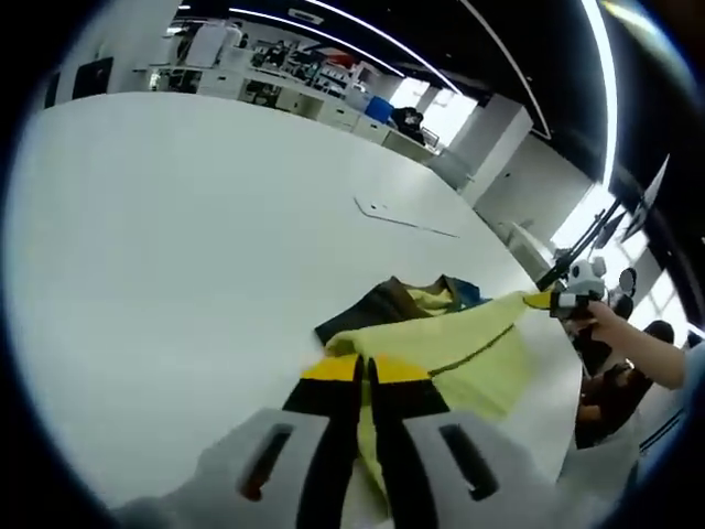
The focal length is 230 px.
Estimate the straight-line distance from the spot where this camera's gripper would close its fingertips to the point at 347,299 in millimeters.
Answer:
102

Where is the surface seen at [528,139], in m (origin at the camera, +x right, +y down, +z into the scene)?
(3.665, -2.641, 3.661)

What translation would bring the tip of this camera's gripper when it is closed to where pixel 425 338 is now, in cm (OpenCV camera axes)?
(5.4, 1.5, 5.2)

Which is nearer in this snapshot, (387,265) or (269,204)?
(269,204)

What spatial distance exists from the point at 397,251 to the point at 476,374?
0.201 metres

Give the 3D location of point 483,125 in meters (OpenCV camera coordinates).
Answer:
(2.245, -2.494, 3.390)

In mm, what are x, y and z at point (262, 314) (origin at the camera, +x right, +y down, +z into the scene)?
(-79, 44, 167)

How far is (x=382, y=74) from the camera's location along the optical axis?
17.939 feet

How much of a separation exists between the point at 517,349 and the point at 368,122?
89.35 inches

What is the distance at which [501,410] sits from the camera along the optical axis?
0.646 feet

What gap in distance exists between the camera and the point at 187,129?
0.993 feet

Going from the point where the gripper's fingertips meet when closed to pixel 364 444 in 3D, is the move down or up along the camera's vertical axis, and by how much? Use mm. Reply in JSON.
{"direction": "down", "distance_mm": 80}

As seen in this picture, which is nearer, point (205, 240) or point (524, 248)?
point (205, 240)

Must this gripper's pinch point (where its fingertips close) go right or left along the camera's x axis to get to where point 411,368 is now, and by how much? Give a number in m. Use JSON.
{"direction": "right", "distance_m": 0.024}

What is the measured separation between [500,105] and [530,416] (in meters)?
4.781

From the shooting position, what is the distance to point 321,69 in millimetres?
3763

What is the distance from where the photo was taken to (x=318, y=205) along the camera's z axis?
1.065 ft

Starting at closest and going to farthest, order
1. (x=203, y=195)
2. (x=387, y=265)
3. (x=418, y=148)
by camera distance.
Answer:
(x=203, y=195) → (x=387, y=265) → (x=418, y=148)

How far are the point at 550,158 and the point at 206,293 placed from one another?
5.591 metres

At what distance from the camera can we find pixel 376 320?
0.210 metres

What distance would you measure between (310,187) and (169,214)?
221 mm

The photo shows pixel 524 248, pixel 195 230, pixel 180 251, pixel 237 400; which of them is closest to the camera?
pixel 237 400

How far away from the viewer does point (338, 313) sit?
20.7 centimetres

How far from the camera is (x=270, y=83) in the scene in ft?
4.663

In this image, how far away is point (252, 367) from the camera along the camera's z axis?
13.3cm

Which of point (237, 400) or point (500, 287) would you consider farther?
point (500, 287)

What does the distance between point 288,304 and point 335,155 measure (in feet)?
1.461
